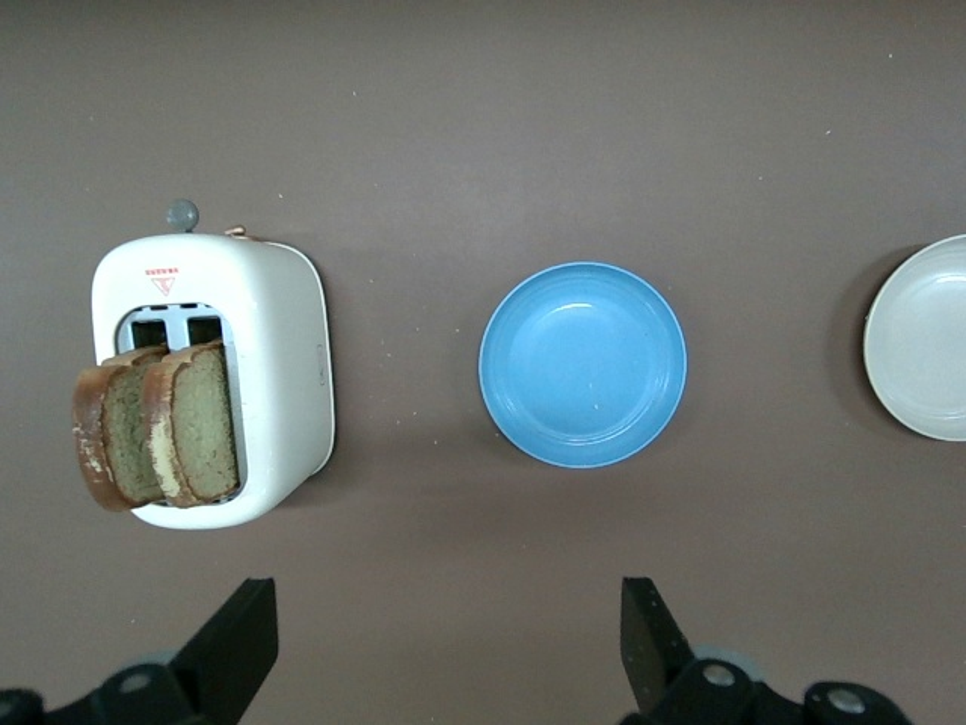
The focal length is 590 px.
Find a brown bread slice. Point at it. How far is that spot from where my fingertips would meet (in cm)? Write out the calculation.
Where the fingertips would meet: pixel (451, 591), depth ≈ 16.4 cm
Brown bread slice: pixel (109, 426), depth ≈ 37.0 cm
Ahead = object depth - fingertip depth = 37.0 - 16.4 = 20.6 cm
Right of the fingertips ≈ -23.1 cm
Down from the fingertips ≈ -2.6 cm
Total distance = sqrt(ahead^2 + right^2 + down^2) = sqrt(20.6^2 + (-23.1)^2 + (-2.6)^2) = 31.1 cm
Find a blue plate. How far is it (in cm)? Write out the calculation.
Pixel: (581, 351)
Edges: (479, 365), (686, 365)
Apparent span = 686 - 479 = 207 px
Actual span ≈ 19.9 cm
Depth = focal length * actual span / apparent span = 590 * 19.9 / 207 = 56.7 cm
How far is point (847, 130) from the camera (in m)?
0.551
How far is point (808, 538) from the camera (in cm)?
60.0
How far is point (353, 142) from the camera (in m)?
0.560
